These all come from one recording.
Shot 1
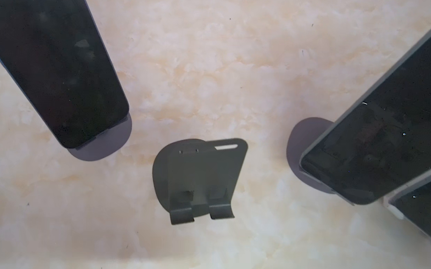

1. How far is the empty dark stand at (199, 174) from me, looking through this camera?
17.3 centimeters.
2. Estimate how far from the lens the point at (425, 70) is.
19.3 centimeters.
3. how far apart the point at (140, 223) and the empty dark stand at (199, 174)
10.4 centimeters.
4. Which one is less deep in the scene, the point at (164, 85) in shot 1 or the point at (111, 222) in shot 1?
The point at (111, 222) in shot 1.
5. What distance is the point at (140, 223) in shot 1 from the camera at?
22.7 centimeters.
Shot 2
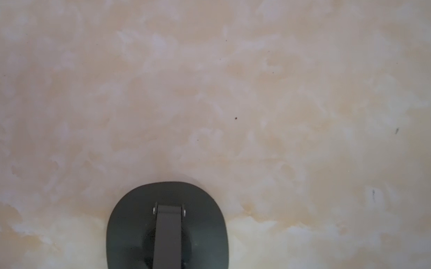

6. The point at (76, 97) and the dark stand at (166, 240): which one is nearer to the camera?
The dark stand at (166, 240).
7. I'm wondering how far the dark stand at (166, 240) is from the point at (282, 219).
8.7 centimeters.
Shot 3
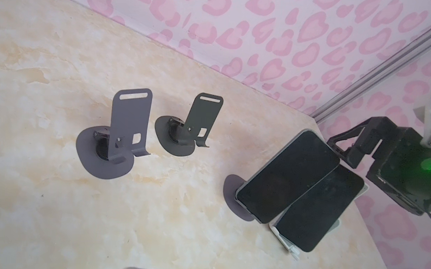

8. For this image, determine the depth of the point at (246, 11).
61.2 centimeters.
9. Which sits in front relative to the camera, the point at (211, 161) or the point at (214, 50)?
The point at (211, 161).
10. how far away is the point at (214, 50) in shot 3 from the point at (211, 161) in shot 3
33.1 centimeters.
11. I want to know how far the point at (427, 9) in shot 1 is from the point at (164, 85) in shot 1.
39.5 centimeters.
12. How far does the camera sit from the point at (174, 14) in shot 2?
19.9 centimeters.
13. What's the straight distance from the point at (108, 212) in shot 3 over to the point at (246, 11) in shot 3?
53.4 centimeters.
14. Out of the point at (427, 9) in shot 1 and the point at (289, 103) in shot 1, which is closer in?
The point at (289, 103) in shot 1.
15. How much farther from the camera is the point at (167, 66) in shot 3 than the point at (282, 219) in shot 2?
36.0 centimeters.
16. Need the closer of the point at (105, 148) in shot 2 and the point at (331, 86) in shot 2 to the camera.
The point at (105, 148) in shot 2.
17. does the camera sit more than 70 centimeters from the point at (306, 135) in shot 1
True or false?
False.
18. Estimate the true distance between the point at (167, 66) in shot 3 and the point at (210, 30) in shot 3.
15.9 centimeters.
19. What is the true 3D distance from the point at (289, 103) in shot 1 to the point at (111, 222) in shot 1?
25.0 centimeters.
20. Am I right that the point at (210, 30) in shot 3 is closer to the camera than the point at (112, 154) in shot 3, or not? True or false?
False.
